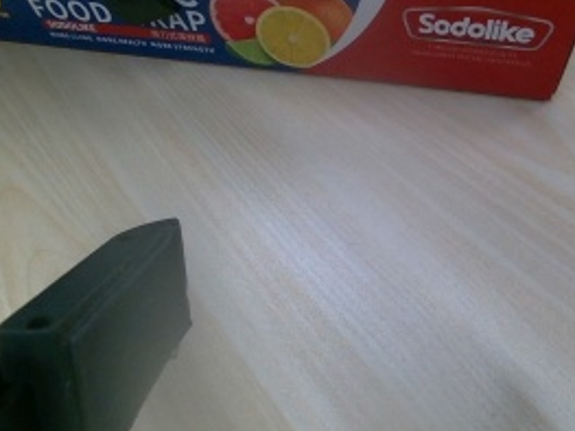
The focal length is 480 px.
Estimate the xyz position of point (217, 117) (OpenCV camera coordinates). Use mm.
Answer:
(-28, -41, 204)

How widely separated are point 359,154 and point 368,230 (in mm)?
34

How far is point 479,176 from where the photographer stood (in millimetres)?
166

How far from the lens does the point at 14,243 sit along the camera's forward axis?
0.188 m

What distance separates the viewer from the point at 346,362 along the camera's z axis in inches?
5.61

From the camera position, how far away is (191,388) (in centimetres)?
14.8

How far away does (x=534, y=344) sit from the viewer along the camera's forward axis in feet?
0.438

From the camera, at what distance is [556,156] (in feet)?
0.537

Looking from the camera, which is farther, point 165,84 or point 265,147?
point 165,84

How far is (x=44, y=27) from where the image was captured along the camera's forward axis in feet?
0.775

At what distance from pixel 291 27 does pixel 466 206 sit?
99mm

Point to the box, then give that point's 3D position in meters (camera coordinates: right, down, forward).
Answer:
(333, 1), at (0.017, -0.080, 0.176)

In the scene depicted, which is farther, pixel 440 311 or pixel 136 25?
pixel 136 25

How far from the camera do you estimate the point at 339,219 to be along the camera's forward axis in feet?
0.551

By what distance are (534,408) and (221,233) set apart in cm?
11.5

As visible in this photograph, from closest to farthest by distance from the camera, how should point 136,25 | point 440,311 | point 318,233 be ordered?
point 440,311 < point 318,233 < point 136,25

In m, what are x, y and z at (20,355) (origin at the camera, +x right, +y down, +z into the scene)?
(-0.033, 0.018, 0.066)

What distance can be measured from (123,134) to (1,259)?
2.50 inches
